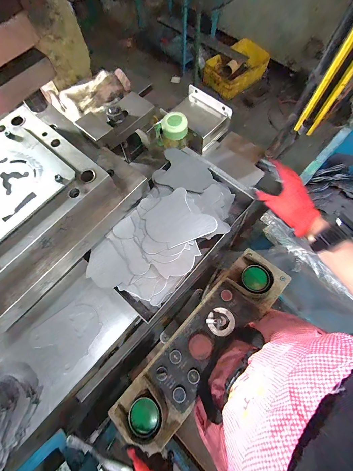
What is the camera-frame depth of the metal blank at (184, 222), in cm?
50.0
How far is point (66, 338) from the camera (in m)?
0.505
